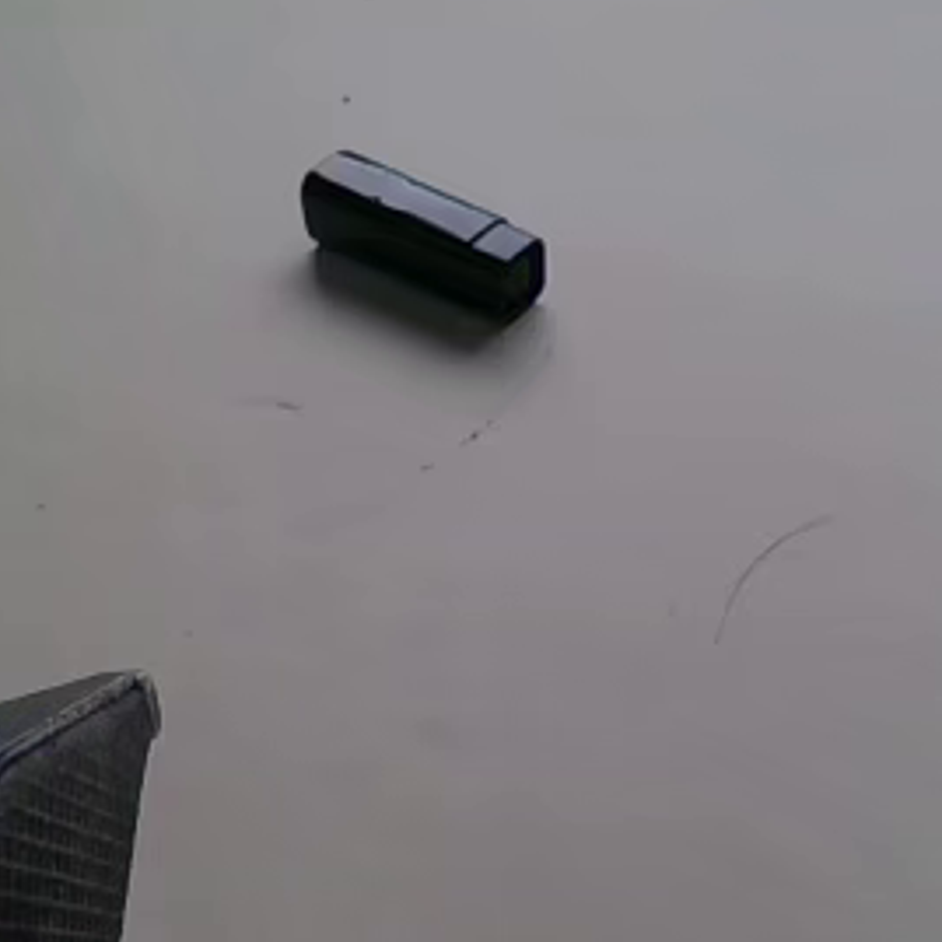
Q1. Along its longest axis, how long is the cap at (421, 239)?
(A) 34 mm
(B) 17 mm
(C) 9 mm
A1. (A) 34 mm

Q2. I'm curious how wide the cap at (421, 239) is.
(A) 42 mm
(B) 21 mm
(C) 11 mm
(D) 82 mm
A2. (C) 11 mm

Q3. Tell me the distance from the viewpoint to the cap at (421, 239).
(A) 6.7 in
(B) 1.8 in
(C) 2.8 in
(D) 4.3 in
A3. (A) 6.7 in

